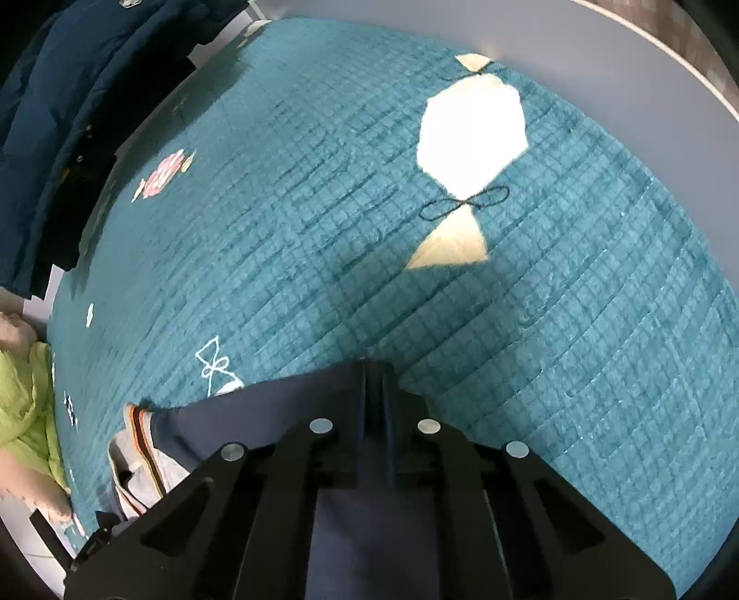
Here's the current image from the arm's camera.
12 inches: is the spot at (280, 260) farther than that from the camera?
no
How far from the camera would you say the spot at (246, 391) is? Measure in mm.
The camera is 149 millimetres from the spot at (246, 391).
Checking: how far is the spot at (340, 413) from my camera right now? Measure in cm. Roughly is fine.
I'd say 9 centimetres.
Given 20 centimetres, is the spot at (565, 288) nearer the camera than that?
yes
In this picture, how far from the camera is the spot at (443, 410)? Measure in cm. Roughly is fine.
About 11 centimetres from the camera.
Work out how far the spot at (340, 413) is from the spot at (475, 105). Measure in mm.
Best guess: 183 millimetres.
